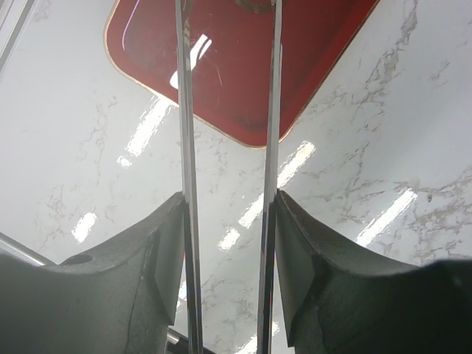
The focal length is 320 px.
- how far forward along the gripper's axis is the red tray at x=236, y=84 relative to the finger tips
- 143 mm
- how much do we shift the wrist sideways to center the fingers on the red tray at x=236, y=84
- right by 5 mm
